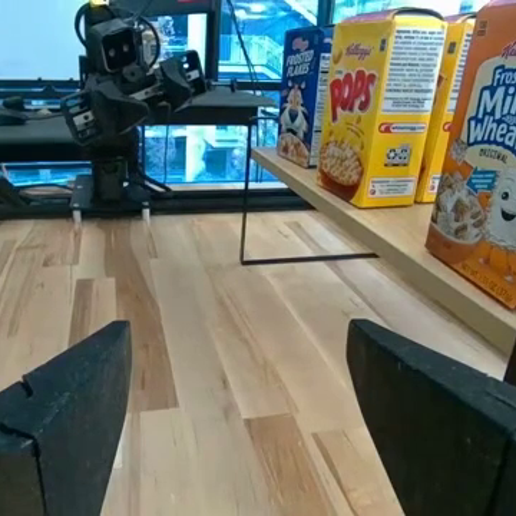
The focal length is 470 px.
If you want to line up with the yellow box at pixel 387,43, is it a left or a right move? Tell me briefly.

Confirmed: right.

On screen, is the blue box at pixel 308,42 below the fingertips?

No.

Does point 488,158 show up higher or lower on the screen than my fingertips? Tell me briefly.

Point 488,158 is higher in the shot.

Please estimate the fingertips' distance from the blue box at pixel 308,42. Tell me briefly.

15.6 in from the fingertips.

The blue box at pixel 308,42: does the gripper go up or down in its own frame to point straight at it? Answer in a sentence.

In the gripper's frame, the vertical direction toward the blue box at pixel 308,42 is up.

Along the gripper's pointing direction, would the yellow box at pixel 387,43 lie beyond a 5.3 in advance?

yes

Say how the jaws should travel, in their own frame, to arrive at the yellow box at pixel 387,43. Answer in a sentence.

Go 4.1 in right, 3.1 in up and 8.4 in forward.

